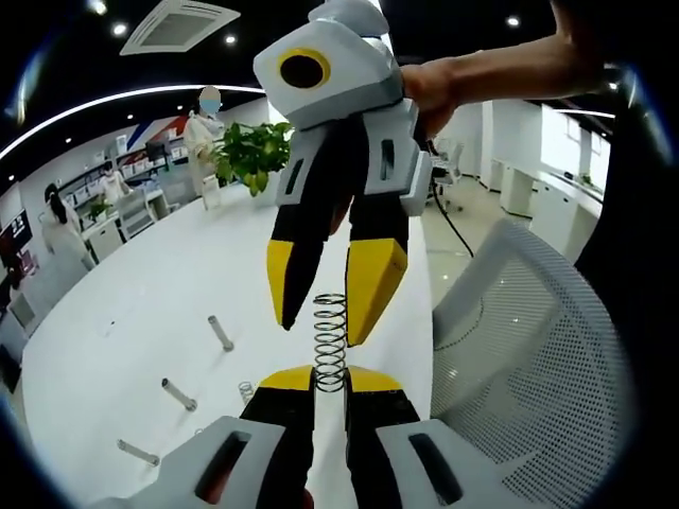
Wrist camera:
Please determine how far apart the surface at column 294, row 328 and the surface at column 216, row 256 are. Use centimeters. Format: JSON

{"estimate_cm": 32.5}

Estimate the distance from the camera to the surface at column 233, row 159. Use centimeters. Format: JSON

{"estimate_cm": 63.3}

What's the as-the-crow-flies distance from the surface at column 372, row 143 to the surface at column 405, row 407? Use centimeters. Format: JSON

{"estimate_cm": 12.1}

From the camera's point of view, is the surface at column 473, row 152 or the surface at column 405, row 407 farther away? Format: JSON

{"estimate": "surface at column 473, row 152"}

